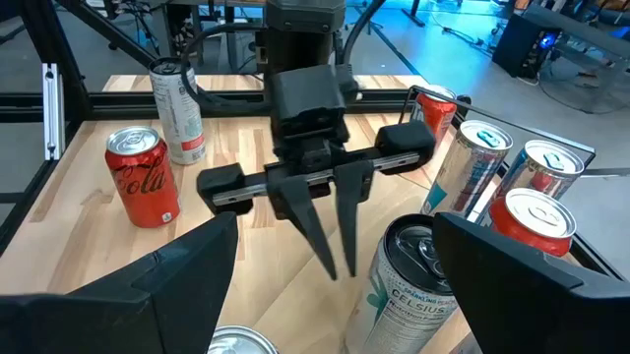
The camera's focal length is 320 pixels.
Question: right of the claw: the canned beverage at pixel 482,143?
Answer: yes

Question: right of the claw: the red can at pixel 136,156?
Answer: no

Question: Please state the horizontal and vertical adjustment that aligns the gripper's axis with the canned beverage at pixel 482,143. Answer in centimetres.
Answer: right: 15.6 centimetres / down: 2.5 centimetres

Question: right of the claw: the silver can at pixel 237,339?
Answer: no

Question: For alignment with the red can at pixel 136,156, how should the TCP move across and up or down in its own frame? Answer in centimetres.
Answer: left: 20.0 centimetres / down: 4.6 centimetres

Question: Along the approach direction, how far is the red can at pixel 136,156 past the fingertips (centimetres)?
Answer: around 22.9 centimetres

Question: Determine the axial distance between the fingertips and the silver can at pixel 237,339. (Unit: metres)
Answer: around 0.030 metres

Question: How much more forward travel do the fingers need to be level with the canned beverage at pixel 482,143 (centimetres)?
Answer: around 20.8 centimetres

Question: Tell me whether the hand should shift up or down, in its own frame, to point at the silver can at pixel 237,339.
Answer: down

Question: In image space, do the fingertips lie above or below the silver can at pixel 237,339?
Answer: above

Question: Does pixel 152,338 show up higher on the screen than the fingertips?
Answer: no

